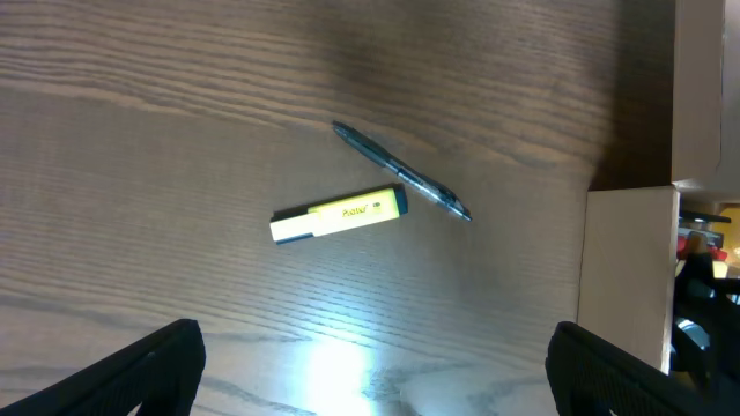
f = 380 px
How close are the fingertips to the pen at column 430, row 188, distance-wise?
A. 43 centimeters
B. 24 centimeters
Answer: B.
How long is a straight line from the fingertips to the yellow highlighter?
A. 49 centimeters
B. 107 centimeters
C. 23 centimeters
D. 10 centimeters
Answer: C.
